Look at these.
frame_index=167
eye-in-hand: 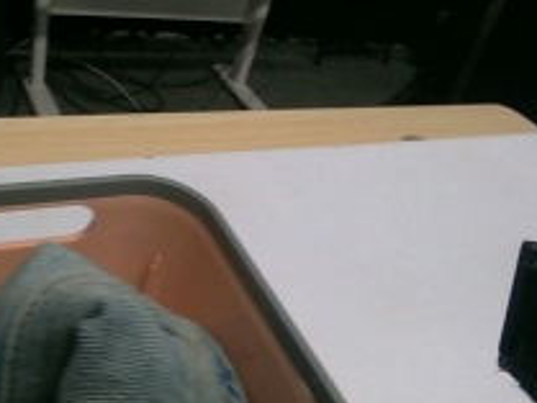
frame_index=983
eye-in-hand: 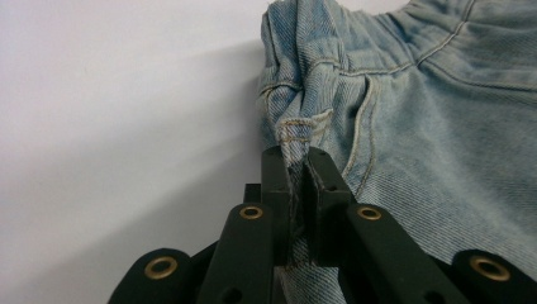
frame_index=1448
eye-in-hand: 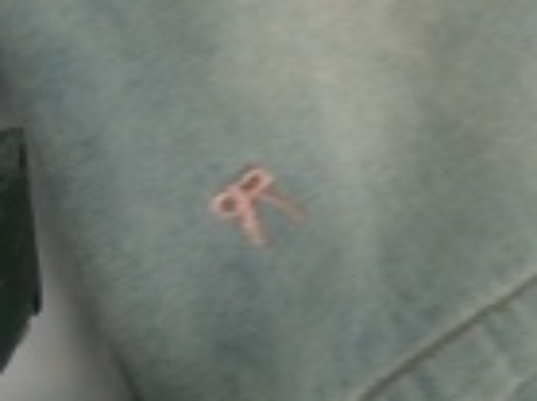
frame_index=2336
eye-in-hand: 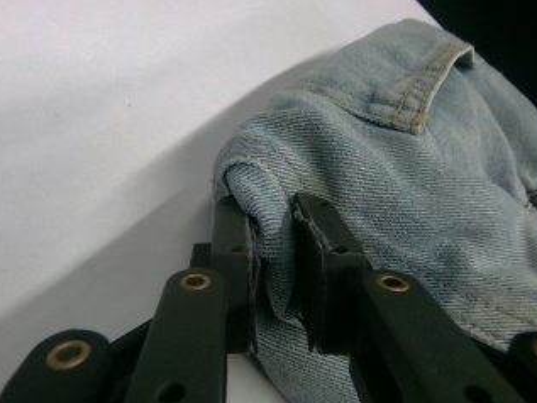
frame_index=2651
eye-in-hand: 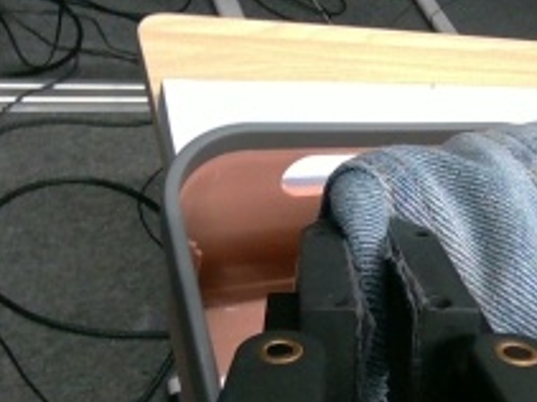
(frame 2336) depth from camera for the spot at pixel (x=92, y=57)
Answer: 13.3 centimetres.
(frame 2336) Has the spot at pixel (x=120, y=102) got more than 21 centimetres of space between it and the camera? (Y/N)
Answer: N.
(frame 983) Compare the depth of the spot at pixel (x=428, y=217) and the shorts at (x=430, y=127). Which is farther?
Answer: The shorts at (x=430, y=127).
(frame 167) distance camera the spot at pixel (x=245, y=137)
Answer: 57.3 centimetres.
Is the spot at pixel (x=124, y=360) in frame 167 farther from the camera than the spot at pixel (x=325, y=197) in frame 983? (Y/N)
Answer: Y.
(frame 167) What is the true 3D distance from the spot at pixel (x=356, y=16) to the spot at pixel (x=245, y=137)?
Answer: 228.6 centimetres.
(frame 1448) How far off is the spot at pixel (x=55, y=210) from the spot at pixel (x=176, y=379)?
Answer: 4.0 centimetres.
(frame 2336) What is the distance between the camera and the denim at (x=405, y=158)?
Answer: 10.9 centimetres.
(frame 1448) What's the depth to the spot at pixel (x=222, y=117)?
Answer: 17.9 centimetres.
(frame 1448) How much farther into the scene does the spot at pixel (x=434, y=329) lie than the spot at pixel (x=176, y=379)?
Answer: 3.2 centimetres.
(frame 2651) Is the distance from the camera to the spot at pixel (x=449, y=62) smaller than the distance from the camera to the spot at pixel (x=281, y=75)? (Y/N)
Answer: N.
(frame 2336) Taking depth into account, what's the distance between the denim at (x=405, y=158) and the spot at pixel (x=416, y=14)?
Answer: 35.0 centimetres.
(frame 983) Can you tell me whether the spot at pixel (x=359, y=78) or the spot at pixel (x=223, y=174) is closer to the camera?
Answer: The spot at pixel (x=223, y=174).
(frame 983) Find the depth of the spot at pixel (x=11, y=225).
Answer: 9.8 centimetres.
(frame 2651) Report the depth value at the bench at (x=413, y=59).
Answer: 47.2 centimetres.
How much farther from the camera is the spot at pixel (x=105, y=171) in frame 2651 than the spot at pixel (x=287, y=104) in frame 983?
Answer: 103.1 centimetres.
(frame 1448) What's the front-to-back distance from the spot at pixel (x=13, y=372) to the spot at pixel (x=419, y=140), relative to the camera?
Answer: 4.5 centimetres.
